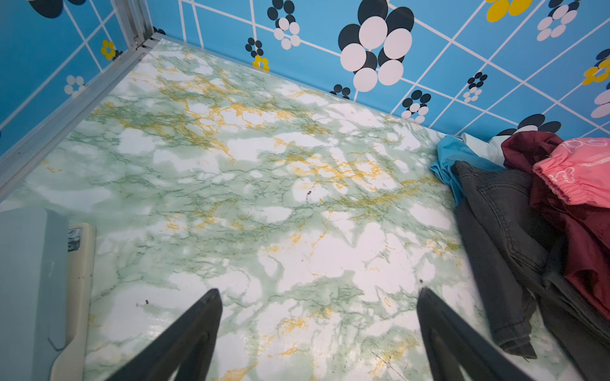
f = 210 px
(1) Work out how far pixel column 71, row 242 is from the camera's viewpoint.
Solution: about 20.6 centimetres
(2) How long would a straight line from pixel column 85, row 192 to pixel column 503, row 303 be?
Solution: about 55.8 centimetres
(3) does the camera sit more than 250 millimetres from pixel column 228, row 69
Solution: yes
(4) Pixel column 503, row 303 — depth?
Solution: about 30.7 centimetres
